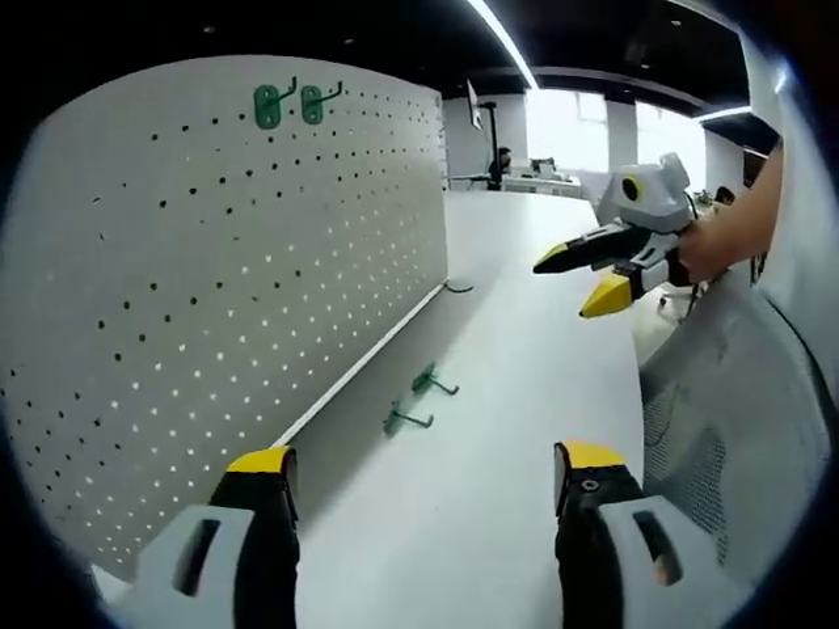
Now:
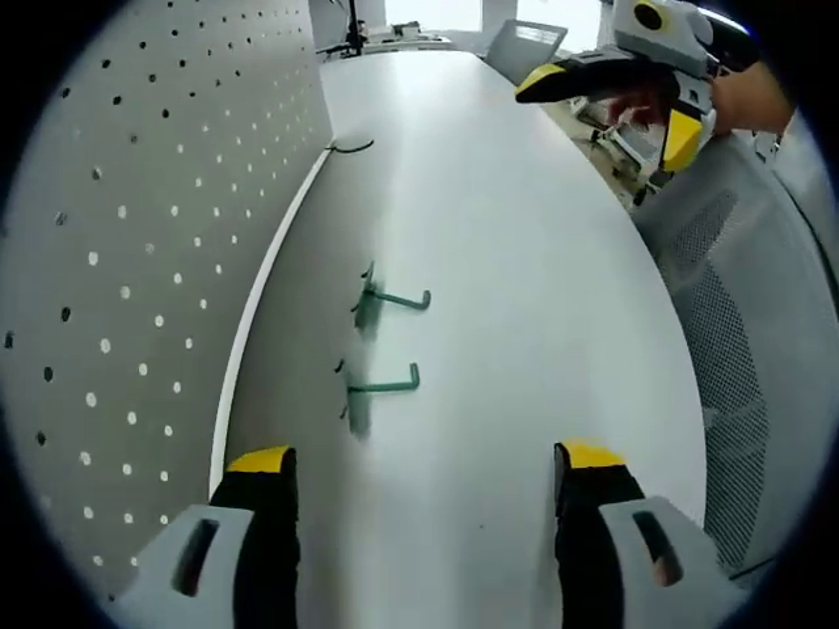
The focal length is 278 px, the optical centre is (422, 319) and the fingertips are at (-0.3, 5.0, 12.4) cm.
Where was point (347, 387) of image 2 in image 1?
[393, 412]
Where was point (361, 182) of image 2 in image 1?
[449, 319]
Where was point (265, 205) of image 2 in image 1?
[366, 315]
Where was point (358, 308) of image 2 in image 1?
[417, 382]
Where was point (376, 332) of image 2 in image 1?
[422, 396]
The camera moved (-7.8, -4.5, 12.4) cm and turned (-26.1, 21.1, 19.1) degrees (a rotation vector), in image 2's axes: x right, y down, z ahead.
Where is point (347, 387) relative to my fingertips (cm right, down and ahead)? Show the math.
Same point in image 1: (393, 412)
Lens distortion: small
Corrected for the turn = (393, 412) rotated by (26.1, -21.1, -19.1) degrees = (299, 308)
Parallax in y = 308 − 387 = -79 px
Pixels from centre = 308 − 319 = -11 px
Depth = (focal length × move down − pixels from centre × move ahead) ÷ parallax = (278 × (-4.5) − (-11) × 12.4) ÷ (-79) = (-1251 − (-136.4)) ÷ (-79) = -1114.6 ÷ (-79) = 14.1 cm
Right of the camera ≈ -4.0 cm
Down from the camera ≈ 3.6 cm
Offset = (right, down, depth) − fingertips = (-4.0, 3.6, 14.1) − (-0.3, 5.0, 12.4) = (-3.7, -1.4, 1.7) cm
Would the fingertips close on that exact spot? no
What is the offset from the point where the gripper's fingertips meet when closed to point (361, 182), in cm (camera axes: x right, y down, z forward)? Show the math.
Same point in image 1: (449, 319)
Lens distortion: too large to triangulate
Depth ≈ 25.3 cm
Right of the camera ≈ -6.3 cm
Down from the camera ≈ -13.9 cm
Offset = (right, down, depth) − fingertips = (-6.3, -13.9, 25.3) − (-0.3, 5.0, 12.4) = (-6.0, -18.9, 12.9) cm
Would the fingertips close on that exact spot? no
